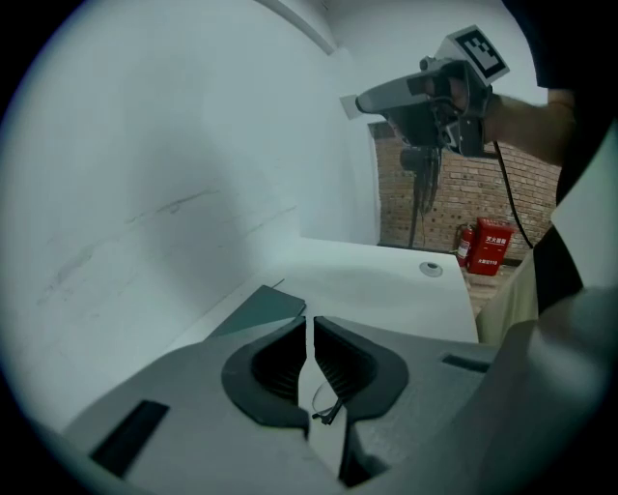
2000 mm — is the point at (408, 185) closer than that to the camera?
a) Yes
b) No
a)
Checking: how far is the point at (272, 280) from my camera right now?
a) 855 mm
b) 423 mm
b)
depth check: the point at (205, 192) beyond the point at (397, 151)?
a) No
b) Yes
a)
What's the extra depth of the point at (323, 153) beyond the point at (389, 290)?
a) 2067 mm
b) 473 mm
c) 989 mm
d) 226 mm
b)
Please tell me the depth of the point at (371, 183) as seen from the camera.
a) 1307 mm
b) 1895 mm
a)
